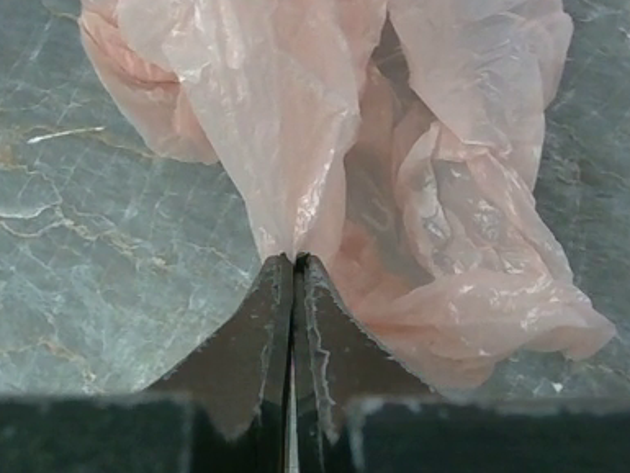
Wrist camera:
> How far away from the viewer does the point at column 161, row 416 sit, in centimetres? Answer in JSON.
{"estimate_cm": 3.4}
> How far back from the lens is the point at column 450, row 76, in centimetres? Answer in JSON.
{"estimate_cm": 17.9}
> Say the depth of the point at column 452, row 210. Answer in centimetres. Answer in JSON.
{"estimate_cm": 16.6}
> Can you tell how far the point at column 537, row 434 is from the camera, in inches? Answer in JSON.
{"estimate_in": 1.3}
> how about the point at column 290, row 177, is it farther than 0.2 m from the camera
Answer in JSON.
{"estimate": false}
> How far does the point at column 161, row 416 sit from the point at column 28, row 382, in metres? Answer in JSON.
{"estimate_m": 0.259}
